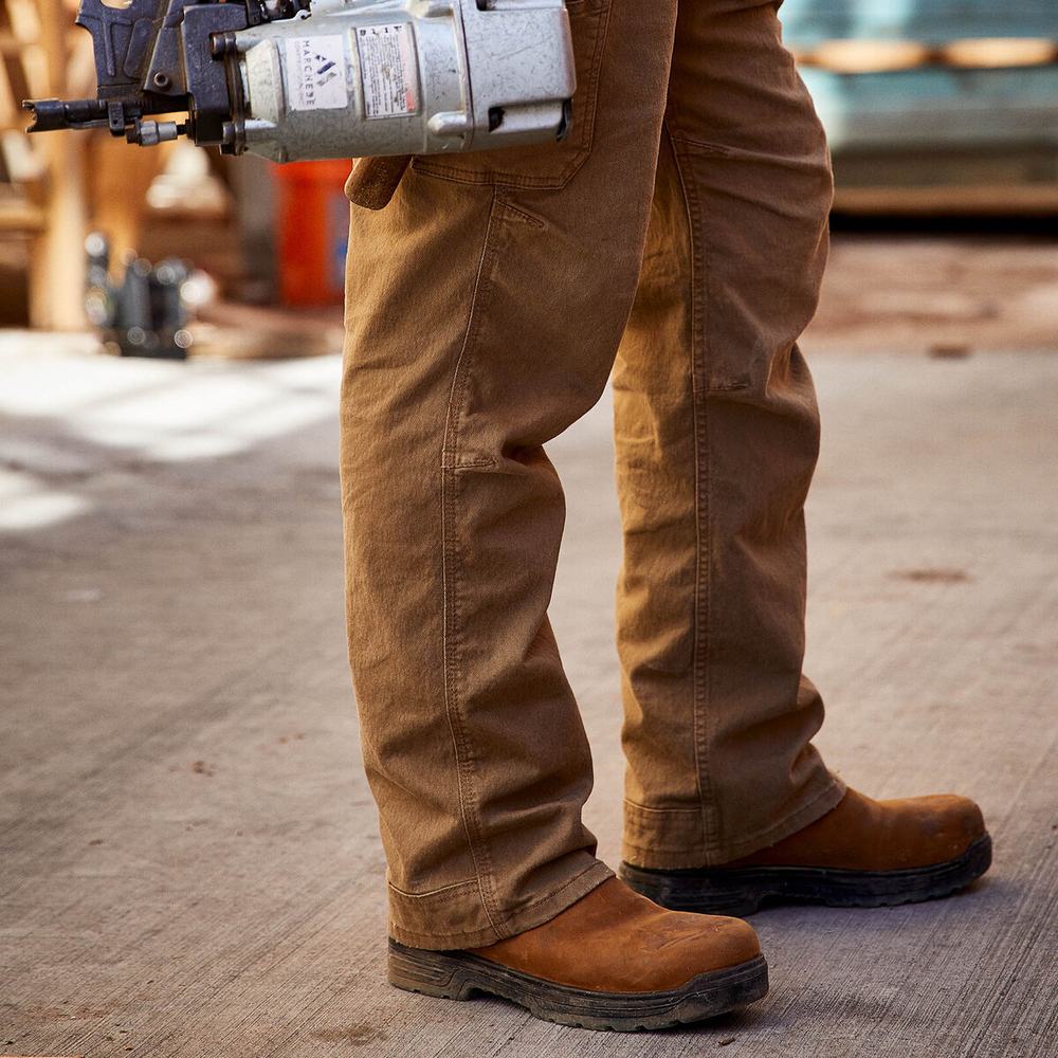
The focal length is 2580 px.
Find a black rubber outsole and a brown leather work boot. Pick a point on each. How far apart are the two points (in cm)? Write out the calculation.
Black rubber outsole: pixel (577, 999), depth ~ 201.2 cm
Brown leather work boot: pixel (602, 964), depth ~ 200.0 cm
Difference in the image plane ~ 3.5 cm
Depth difference = 201.2 - 200.0 = 1.2 cm
Straight-line distance = sqrt(difference in the image plane**2 + depth difference**2) = sqrt(3.5**2 + 1.2**2) = 3.7 cm
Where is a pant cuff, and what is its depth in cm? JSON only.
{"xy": [471, 914], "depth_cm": 203.1}
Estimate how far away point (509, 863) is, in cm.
201.3
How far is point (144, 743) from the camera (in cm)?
268.3
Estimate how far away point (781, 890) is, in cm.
223.9
